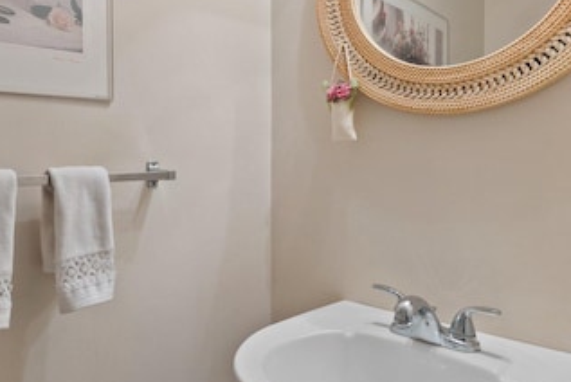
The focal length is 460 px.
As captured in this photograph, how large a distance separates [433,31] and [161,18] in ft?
2.12

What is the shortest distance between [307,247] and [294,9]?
0.69m

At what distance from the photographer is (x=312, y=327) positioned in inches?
44.2

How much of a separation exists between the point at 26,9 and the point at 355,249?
0.98m

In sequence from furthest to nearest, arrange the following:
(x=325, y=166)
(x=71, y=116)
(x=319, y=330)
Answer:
(x=325, y=166) → (x=319, y=330) → (x=71, y=116)

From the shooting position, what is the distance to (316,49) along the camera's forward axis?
1.31 meters

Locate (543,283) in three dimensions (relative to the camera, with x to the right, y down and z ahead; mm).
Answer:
(500, 181, 1066)

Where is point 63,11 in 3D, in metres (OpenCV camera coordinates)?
(-0.47, -0.38, 0.88)

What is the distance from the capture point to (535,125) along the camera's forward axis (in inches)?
41.1

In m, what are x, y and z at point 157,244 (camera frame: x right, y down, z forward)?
(-0.33, 0.13, 1.12)

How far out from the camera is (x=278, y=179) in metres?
1.42

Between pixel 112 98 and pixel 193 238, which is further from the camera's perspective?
pixel 193 238

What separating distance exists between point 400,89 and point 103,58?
27.7 inches

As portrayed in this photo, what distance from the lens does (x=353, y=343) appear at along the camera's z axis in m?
1.12

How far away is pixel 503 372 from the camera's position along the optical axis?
98 centimetres

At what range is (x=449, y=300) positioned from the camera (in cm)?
117

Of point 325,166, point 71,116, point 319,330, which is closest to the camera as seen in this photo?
point 71,116

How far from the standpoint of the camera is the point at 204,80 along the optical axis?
1.20m

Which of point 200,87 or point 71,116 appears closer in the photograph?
point 71,116

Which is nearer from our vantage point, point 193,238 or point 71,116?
point 71,116

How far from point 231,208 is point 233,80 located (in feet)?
1.20

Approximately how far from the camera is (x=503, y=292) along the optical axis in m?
1.11

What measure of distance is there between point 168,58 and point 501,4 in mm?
746
